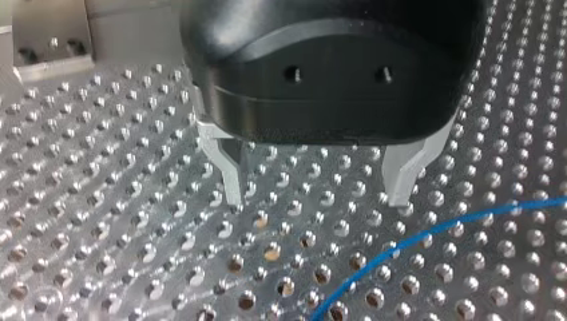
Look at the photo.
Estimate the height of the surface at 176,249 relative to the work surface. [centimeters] 0.0 cm.
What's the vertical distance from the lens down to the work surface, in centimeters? 20.0 cm.
